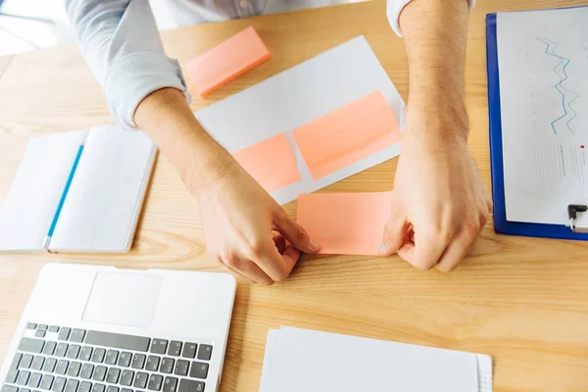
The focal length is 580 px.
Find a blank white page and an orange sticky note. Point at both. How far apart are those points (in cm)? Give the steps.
Blank white page: at (305, 107), depth: about 85.9 cm
Orange sticky note: at (347, 134), depth: about 81.8 cm
Difference across the image: about 7.4 cm
Depth difference = 85.9 - 81.8 = 4.1 cm
Distance = sqrt(difference across the image^2 + depth difference^2) = sqrt(7.4^2 + 4.1^2) = 8.5 cm
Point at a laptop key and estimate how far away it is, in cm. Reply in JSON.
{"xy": [118, 341], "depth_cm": 73.8}
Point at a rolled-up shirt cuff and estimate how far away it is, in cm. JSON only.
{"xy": [139, 82], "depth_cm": 81.1}
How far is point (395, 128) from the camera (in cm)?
80.3
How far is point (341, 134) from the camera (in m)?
0.821
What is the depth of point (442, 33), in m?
0.738
